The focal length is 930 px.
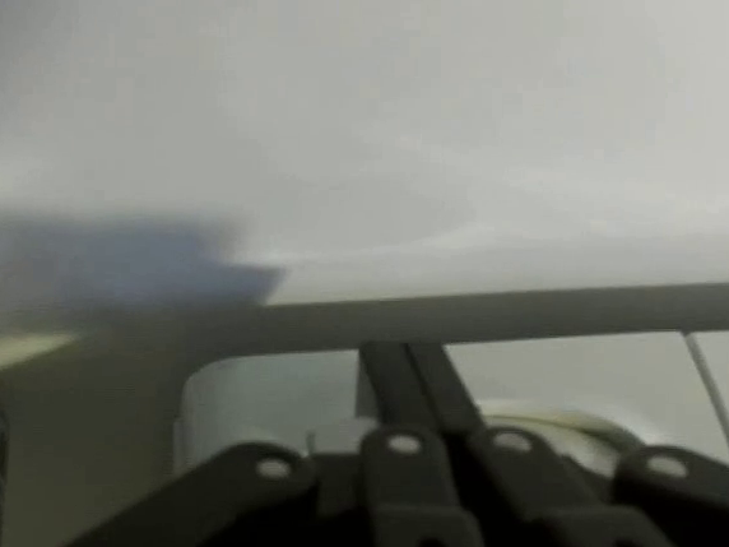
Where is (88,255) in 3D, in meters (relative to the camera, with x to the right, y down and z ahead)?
(-0.054, -0.004, 0.179)

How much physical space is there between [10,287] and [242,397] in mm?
53

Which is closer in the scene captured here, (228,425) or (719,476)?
(719,476)

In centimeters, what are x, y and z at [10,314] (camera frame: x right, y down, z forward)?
(-7.4, 0.9, 18.8)

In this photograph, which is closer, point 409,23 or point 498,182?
point 409,23

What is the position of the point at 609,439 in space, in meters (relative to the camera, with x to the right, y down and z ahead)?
(0.045, 0.031, 0.185)

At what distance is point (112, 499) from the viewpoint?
26.3 cm

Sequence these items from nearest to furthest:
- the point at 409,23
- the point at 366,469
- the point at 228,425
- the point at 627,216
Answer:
the point at 366,469
the point at 409,23
the point at 228,425
the point at 627,216

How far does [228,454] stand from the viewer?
4.73 inches

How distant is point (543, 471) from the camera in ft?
0.402

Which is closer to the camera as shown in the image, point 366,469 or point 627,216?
point 366,469

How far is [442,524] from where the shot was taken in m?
0.101

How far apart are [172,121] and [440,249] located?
0.216 feet

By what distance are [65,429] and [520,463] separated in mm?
142

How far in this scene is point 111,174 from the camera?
163mm

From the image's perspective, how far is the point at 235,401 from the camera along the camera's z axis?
0.176 metres

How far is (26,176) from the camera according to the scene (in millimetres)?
159

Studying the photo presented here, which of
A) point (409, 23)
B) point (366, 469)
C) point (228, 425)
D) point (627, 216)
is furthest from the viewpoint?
point (627, 216)

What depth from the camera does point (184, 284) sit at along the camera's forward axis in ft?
0.627

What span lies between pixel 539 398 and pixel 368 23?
8.0 cm

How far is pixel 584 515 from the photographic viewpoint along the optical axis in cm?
10.6

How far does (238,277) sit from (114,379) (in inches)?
1.82

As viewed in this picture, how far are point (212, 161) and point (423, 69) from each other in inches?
1.56
